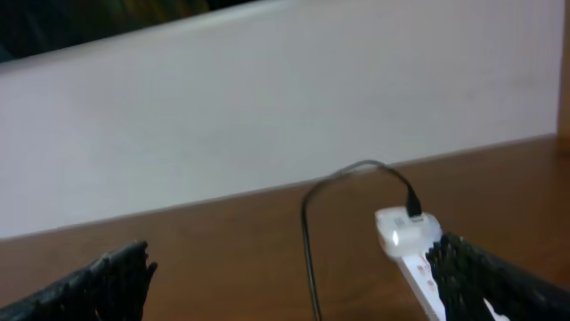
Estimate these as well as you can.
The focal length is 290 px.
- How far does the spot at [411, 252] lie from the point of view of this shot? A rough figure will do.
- The spot at [411, 252] sits 0.33 meters from the camera.
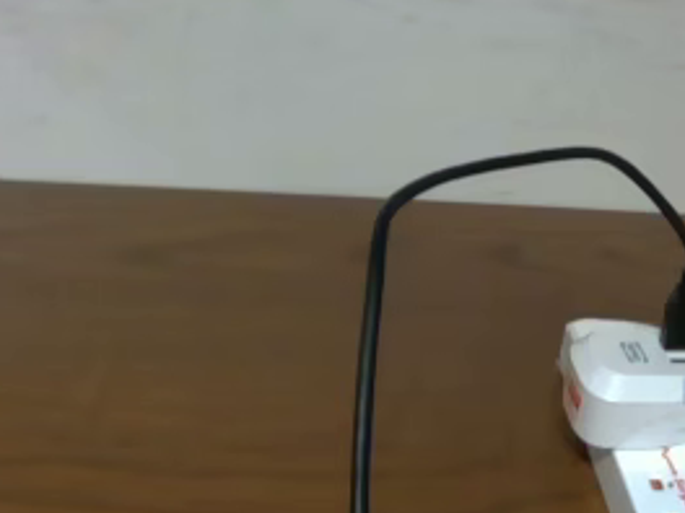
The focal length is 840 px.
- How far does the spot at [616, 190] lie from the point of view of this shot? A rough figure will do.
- The spot at [616, 190] sits 0.62 meters from the camera.
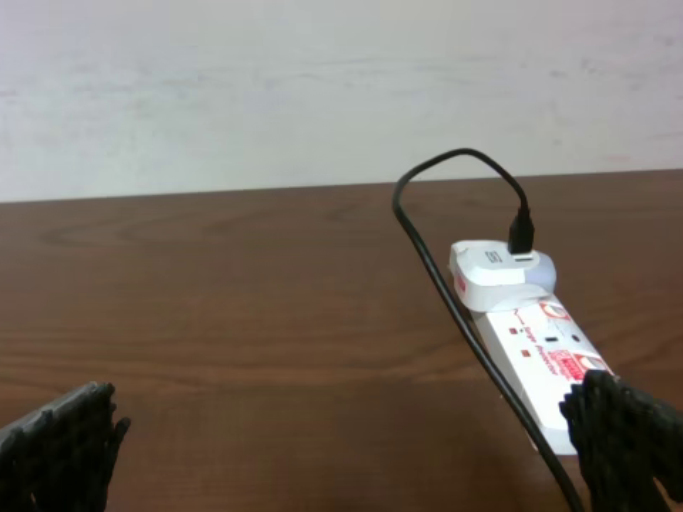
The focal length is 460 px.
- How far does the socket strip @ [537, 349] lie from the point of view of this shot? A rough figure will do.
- The socket strip @ [537, 349] sits 0.31 meters from the camera.
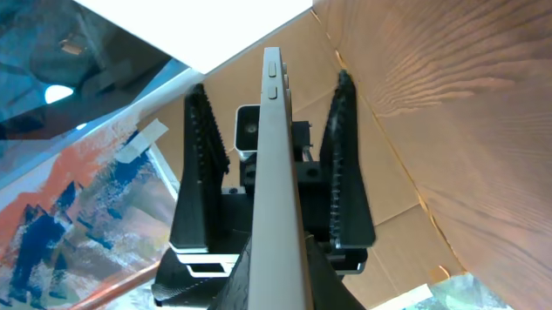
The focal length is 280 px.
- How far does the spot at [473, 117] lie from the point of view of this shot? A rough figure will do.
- The spot at [473, 117] sits 0.33 meters from the camera.
